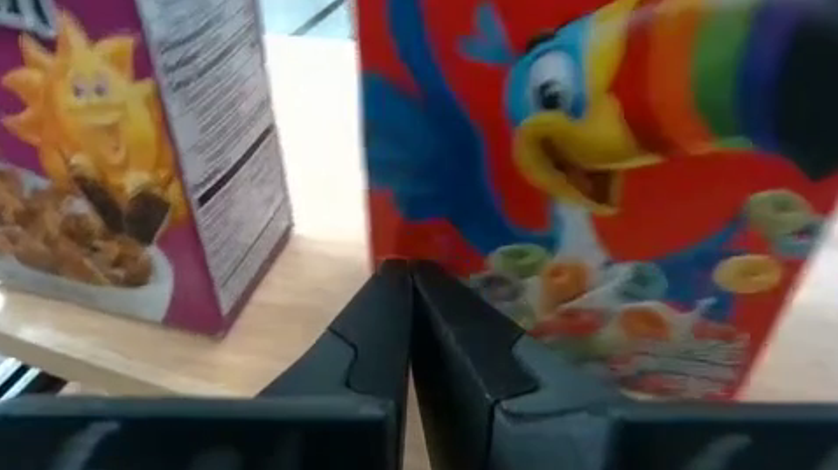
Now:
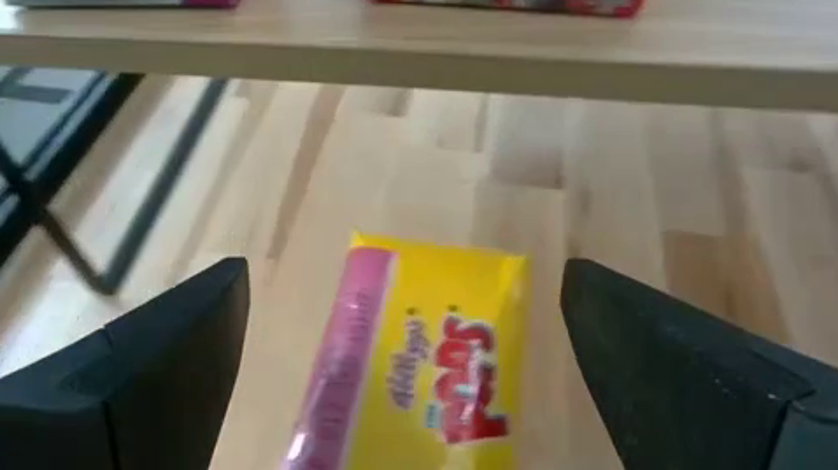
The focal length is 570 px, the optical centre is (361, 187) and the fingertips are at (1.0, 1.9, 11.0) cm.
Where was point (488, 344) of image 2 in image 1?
out of view
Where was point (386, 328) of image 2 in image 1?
out of view
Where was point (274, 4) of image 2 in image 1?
[271, 339]
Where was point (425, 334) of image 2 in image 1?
out of view
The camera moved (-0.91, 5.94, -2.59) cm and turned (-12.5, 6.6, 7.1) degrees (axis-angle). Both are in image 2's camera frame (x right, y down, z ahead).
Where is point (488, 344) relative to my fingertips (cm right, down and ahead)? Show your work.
Same point in image 1: out of view, so can't triangulate
Depth by eye ≈ 11.3 cm
Right of the camera = (x − centre x) × depth ÷ focal length = (488 − 361) × 11.3 ÷ 570 = 2.5 cm
Down from the camera = (y − centre y) × depth ÷ focal length = (344 − 187) × 11.3 ÷ 570 = 3.1 cm
From the fingertips = (right, down, depth) − fingertips = (2.5, 3.1, 11.3) − (1.0, 1.9, 11.0) = (1.5, 1.2, 0.3) cm
Is that point where the fingertips would close? maybe
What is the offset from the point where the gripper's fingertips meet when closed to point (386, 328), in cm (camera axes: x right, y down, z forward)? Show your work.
Same point in image 1: out of view, so can't triangulate
Depth by eye ≈ 11.7 cm
Right of the camera = (x − centre x) × depth ÷ focal length = (386 − 361) × 11.7 ÷ 570 = 0.5 cm
Down from the camera = (y − centre y) × depth ÷ focal length = (328 − 187) × 11.7 ÷ 570 = 2.9 cm
From the fingertips = (right, down, depth) − fingertips = (0.5, 2.9, 11.7) − (1.0, 1.9, 11.0) = (-0.5, 1.0, 0.7) cm
Is that point where the fingertips would close? maybe
